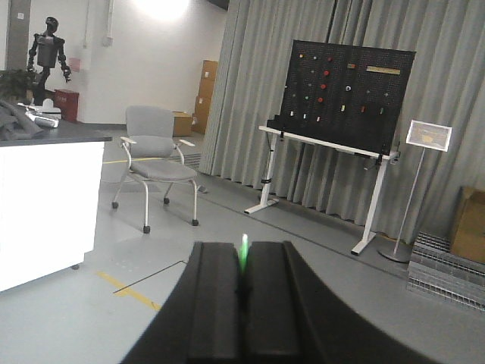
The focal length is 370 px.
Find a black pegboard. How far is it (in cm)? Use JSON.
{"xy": [344, 95], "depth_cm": 295.3}
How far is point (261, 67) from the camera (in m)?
4.034
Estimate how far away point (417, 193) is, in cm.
333.6
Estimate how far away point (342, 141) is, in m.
3.002
